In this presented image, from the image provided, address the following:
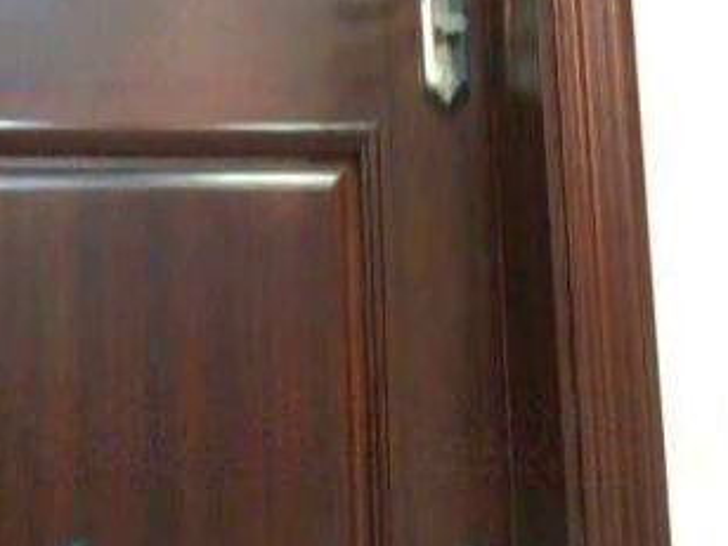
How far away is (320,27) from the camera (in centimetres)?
75.5

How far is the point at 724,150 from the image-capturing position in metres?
0.738

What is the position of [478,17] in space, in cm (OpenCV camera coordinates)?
(10.9, -18.8, 79.2)

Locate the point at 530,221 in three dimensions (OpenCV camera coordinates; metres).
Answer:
(0.145, -0.034, 0.719)

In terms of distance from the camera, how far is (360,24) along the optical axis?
30.17 inches

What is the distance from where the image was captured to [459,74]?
0.781m

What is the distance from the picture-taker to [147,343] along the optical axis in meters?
0.677

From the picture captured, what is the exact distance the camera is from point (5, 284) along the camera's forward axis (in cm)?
64.6

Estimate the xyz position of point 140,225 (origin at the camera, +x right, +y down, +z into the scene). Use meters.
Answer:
(-0.206, -0.033, 0.686)

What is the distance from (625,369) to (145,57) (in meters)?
0.467

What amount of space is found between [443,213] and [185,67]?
0.883ft

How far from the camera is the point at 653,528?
2.135ft

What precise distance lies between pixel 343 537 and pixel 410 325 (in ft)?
0.534

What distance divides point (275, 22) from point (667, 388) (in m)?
0.428

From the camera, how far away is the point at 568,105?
689 mm

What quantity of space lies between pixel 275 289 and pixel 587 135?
0.938 feet

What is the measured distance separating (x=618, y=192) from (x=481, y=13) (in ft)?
0.666

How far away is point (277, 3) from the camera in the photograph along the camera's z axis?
74.6 cm

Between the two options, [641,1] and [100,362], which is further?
[641,1]

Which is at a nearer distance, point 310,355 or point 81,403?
point 81,403
